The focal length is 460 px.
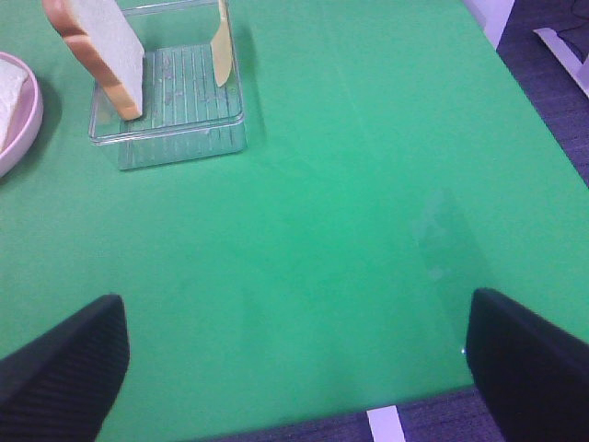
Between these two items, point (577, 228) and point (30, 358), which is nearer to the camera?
point (30, 358)

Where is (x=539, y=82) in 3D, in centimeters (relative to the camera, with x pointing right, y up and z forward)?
(82.8, 41.4, 157.1)

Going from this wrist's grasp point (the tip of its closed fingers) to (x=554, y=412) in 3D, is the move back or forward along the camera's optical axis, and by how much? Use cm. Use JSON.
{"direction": "back", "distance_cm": 3.4}

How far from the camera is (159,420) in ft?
0.991

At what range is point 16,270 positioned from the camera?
371 mm

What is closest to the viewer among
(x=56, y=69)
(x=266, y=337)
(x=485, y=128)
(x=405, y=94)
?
(x=266, y=337)

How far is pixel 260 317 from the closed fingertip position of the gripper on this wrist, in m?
0.225

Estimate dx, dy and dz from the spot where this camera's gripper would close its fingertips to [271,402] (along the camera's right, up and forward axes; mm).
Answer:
(-16, -99, 184)

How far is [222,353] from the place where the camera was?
1.066 feet

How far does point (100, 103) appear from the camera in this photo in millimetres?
433

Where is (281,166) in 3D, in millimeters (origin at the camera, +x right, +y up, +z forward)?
(-12, 35, 420)

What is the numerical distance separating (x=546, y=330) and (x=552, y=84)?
5.679 feet

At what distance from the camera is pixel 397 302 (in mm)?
339

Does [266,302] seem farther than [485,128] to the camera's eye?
No

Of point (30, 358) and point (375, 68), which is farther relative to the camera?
point (375, 68)

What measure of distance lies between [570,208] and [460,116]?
127 millimetres

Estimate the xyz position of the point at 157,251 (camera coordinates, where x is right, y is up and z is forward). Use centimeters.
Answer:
(-11.1, -3.8, 37.5)

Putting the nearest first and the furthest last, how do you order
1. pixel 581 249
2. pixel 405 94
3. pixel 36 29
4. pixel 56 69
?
pixel 581 249 < pixel 405 94 < pixel 56 69 < pixel 36 29

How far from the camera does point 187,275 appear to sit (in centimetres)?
36.1

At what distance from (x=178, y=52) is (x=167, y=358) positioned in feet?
1.127

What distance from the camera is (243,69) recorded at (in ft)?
1.640

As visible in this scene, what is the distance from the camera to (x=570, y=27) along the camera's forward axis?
173.1 centimetres

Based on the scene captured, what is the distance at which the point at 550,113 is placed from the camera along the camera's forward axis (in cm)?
148.2

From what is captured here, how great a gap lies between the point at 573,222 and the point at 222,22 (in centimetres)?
37.7

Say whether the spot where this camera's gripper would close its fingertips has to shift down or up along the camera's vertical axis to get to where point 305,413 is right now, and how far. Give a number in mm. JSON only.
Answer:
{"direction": "down", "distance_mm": 104}

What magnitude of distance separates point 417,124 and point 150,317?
291 mm

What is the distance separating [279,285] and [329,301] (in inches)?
1.59
